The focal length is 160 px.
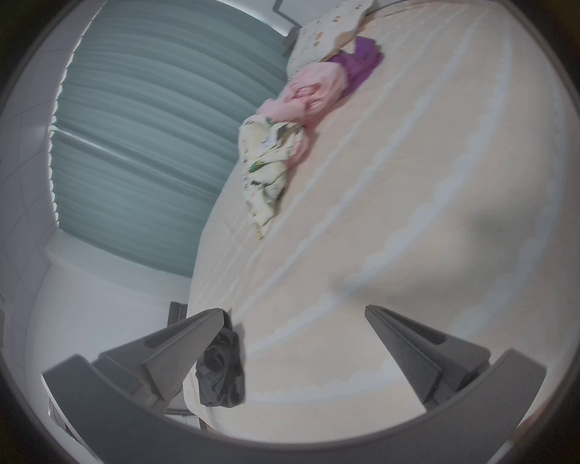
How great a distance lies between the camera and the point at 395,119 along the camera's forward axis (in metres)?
0.137

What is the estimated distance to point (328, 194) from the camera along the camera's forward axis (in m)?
0.194

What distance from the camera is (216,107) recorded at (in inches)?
42.05

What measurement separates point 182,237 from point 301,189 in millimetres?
2119

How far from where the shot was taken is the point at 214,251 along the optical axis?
63.8cm

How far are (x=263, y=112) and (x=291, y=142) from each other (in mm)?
87

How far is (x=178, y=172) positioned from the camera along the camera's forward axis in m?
1.325

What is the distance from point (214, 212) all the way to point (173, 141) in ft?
2.888

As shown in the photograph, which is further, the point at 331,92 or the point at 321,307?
the point at 331,92

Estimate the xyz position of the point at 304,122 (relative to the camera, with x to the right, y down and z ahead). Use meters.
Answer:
(0.032, -0.225, 0.281)

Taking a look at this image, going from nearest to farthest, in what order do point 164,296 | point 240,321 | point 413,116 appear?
point 413,116 → point 240,321 → point 164,296

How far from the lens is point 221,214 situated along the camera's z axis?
78.6 cm

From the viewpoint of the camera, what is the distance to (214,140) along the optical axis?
1.258m

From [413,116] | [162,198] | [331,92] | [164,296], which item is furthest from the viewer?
[164,296]

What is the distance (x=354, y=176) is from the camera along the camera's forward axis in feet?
0.550

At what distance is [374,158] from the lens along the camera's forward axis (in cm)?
15.2

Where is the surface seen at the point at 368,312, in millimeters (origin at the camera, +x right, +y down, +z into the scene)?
(48, 48, 83)

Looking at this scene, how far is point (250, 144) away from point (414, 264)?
0.325m

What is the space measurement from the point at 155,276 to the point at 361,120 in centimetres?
292.4

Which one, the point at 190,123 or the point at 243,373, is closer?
the point at 243,373

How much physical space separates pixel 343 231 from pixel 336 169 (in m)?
0.091

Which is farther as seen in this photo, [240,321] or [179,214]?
[179,214]

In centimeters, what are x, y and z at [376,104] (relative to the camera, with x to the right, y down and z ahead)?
(12.4, -18.3, 16.7)
